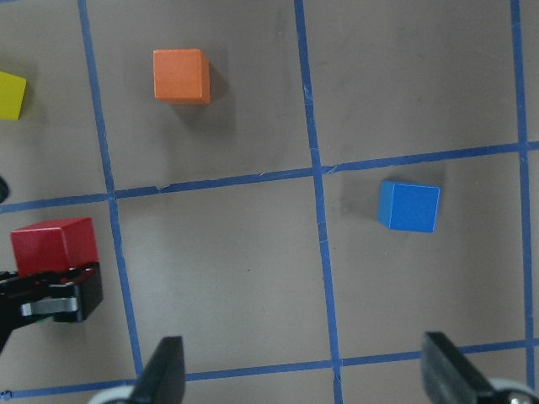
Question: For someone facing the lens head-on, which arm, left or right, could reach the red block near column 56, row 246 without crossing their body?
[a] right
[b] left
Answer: a

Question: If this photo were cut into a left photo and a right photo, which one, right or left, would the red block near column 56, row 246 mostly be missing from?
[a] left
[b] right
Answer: b

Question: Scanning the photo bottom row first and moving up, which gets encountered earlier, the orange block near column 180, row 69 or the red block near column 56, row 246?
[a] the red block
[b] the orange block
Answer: a

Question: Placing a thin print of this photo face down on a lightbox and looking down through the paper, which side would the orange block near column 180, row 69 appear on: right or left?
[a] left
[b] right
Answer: b

